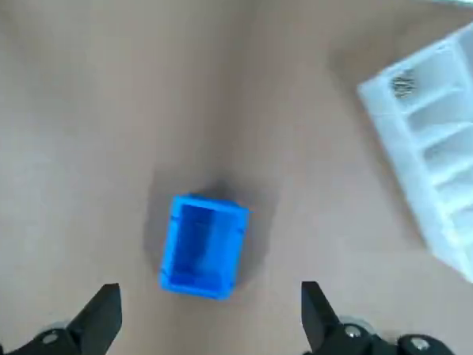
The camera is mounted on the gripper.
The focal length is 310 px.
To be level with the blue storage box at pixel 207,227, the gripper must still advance 385 mm.
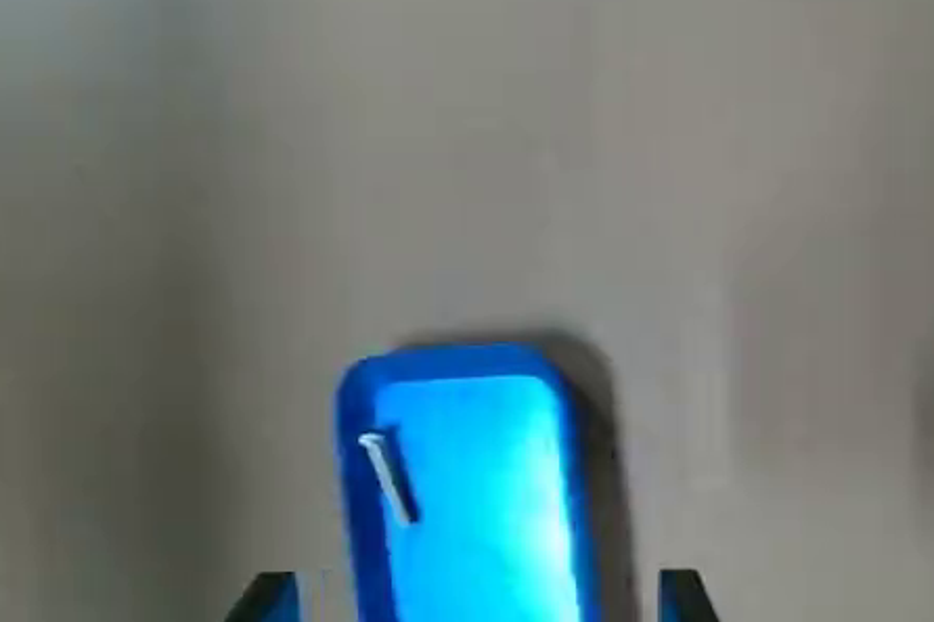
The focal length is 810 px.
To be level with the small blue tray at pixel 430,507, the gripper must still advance 100 mm.
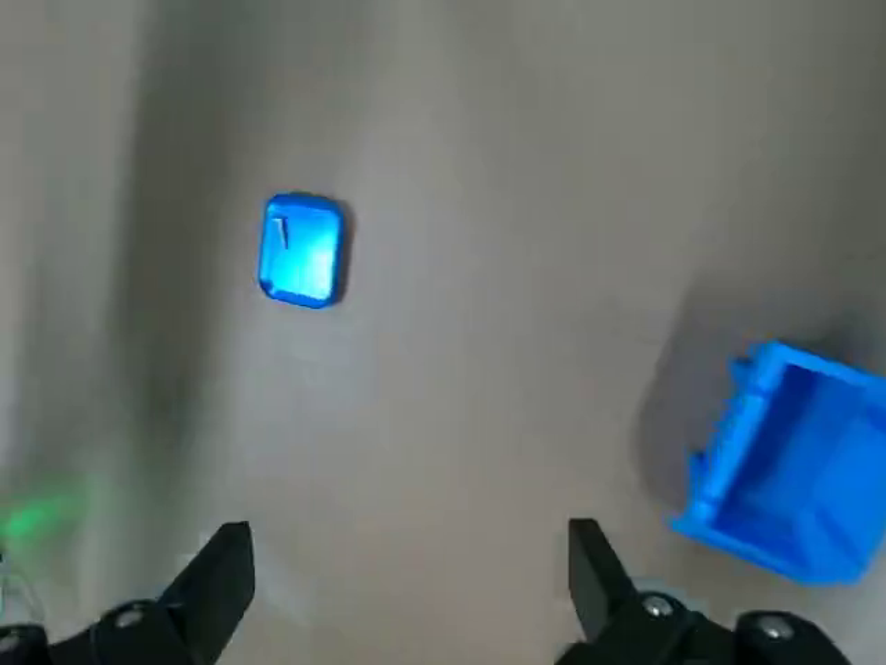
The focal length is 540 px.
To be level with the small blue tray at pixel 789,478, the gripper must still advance 271 mm.
